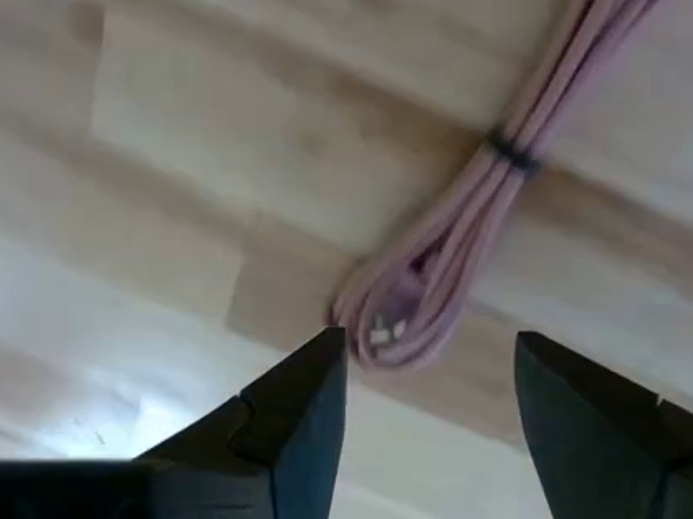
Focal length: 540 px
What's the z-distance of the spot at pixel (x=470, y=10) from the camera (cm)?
approx. 11.4 cm
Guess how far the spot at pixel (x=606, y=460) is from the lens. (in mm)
approx. 68 mm
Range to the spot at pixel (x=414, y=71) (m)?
approx. 0.122 m
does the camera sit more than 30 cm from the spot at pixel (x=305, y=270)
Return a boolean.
false
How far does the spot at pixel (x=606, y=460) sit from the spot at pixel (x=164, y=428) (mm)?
approx. 163 mm
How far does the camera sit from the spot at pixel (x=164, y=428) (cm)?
approx. 19.4 cm
